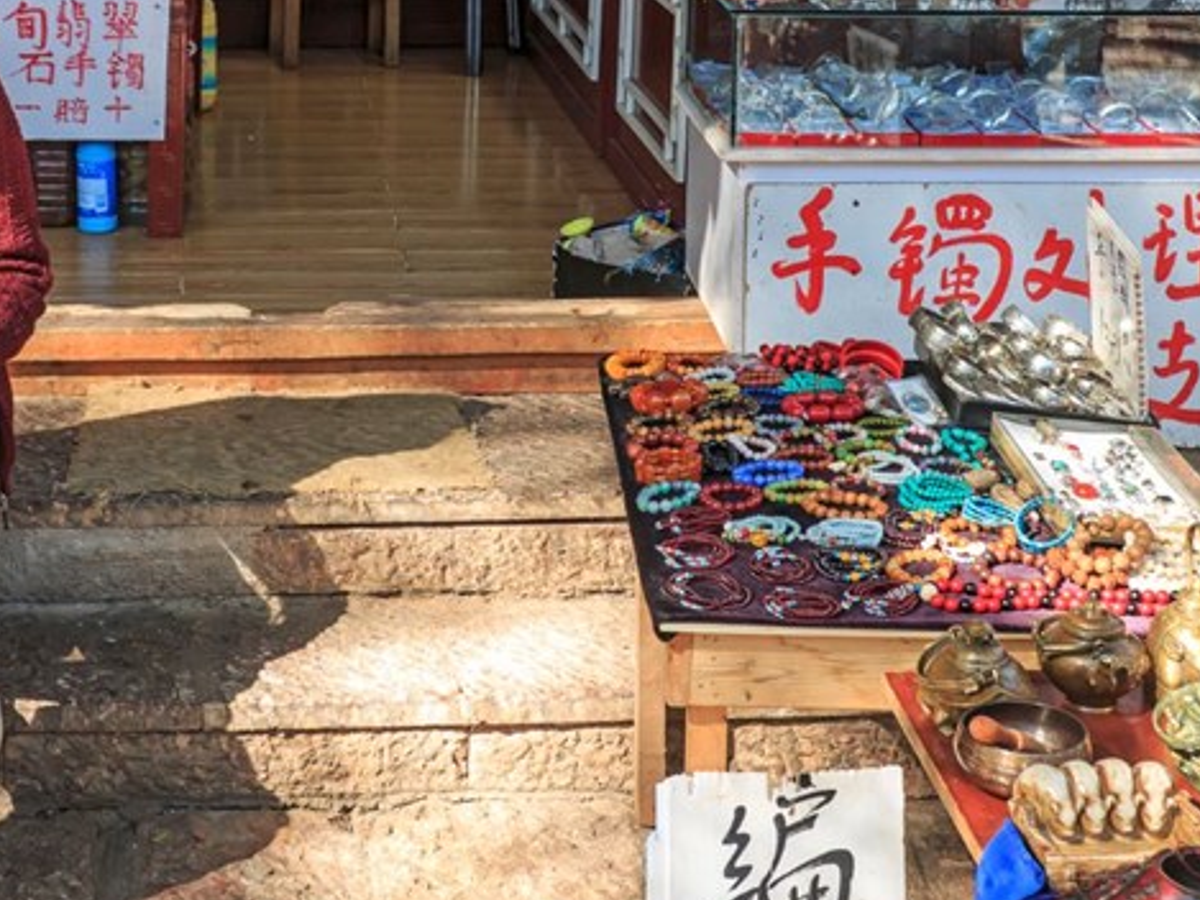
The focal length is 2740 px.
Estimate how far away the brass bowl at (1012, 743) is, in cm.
302.0
